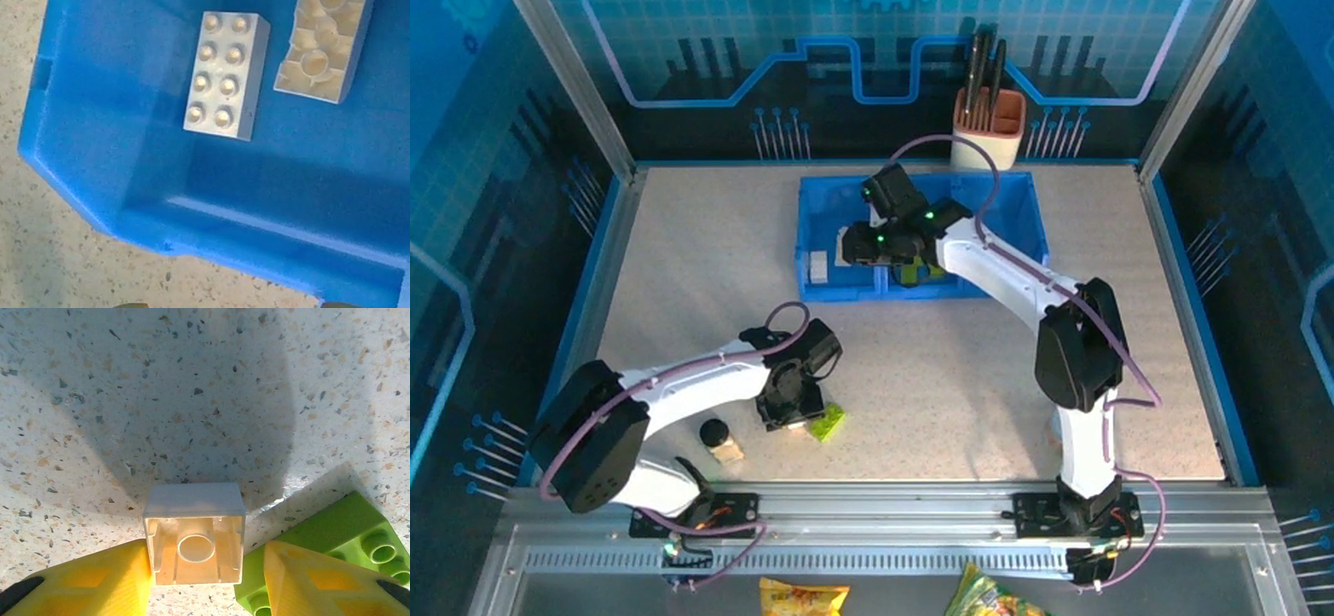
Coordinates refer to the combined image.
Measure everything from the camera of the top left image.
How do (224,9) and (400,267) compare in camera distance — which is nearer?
(400,267)

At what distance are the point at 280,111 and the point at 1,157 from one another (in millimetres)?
210

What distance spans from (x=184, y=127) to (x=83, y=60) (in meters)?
0.077

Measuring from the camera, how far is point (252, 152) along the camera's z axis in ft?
0.838

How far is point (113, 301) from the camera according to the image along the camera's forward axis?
0.965ft

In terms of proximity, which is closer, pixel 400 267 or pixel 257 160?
pixel 400 267

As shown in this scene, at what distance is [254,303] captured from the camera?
253 mm

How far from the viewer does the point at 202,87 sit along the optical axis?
0.248 meters

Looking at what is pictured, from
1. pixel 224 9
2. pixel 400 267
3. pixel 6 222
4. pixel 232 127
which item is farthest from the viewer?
pixel 6 222

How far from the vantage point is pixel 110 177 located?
21.5 cm

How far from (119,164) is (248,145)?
73mm

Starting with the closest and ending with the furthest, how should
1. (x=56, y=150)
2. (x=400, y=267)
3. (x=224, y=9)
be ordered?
(x=56, y=150) < (x=400, y=267) < (x=224, y=9)

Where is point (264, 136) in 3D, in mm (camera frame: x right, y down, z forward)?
(32, -9, 253)

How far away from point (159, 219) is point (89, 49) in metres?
0.082

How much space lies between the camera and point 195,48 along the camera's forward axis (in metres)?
0.257

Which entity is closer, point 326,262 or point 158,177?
point 326,262

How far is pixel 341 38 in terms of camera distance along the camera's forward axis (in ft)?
0.705

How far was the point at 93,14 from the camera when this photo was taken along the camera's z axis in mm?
189

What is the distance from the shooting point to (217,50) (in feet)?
0.809

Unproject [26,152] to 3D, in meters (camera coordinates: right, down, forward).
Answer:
(-0.066, 0.000, 0.178)

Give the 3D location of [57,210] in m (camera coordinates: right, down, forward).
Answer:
(-0.097, 0.037, 0.320)

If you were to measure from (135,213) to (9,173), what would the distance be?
159 millimetres

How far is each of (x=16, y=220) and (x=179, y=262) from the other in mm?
132
